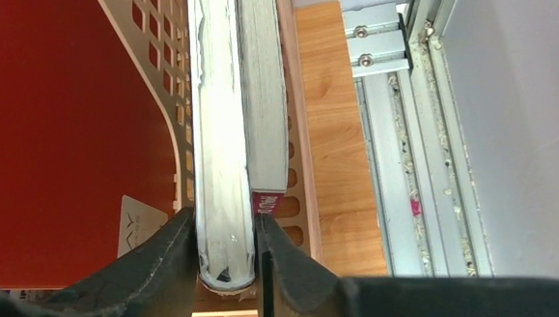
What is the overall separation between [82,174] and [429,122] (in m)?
0.292

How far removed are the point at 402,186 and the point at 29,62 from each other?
0.944ft

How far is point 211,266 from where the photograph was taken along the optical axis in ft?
0.378

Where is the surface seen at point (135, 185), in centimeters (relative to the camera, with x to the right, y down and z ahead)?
(-9.9, 1.8, 27.6)

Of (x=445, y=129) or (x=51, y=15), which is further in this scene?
(x=445, y=129)

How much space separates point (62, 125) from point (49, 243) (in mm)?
58

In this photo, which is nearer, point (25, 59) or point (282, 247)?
point (282, 247)

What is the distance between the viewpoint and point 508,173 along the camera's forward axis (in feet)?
0.963

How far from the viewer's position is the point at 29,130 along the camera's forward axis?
174 mm

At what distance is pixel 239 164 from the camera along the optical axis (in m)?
0.125

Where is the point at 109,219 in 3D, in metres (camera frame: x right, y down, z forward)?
(-0.102, 0.037, 0.239)

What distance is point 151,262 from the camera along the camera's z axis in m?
0.091

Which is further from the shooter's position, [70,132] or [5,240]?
[70,132]

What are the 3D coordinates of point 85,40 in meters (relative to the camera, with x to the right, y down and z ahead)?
(-0.108, -0.066, 0.221)

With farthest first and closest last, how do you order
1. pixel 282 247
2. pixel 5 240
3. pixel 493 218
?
pixel 493 218, pixel 5 240, pixel 282 247

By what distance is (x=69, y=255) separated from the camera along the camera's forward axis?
199mm

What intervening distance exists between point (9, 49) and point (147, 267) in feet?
0.433

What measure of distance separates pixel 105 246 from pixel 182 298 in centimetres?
14.4

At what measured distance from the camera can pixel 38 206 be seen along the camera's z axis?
0.178m

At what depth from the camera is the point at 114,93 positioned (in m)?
0.254

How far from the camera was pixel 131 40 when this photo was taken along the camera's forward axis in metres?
0.217

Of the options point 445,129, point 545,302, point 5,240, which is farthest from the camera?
point 445,129

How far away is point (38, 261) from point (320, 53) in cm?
28.2
